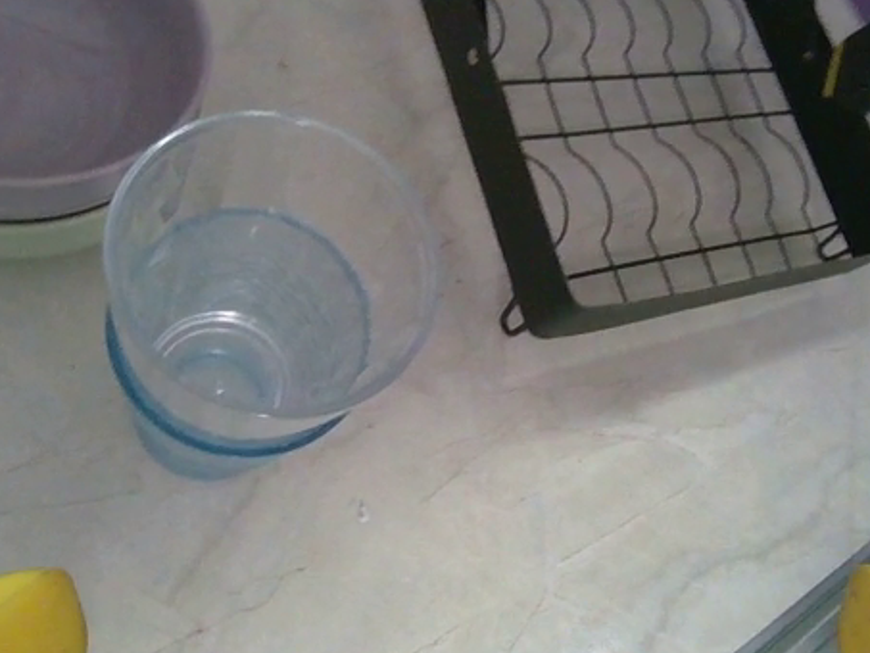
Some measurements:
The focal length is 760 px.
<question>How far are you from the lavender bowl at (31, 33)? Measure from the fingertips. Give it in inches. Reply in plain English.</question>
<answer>My estimate: 13.3 inches.</answer>
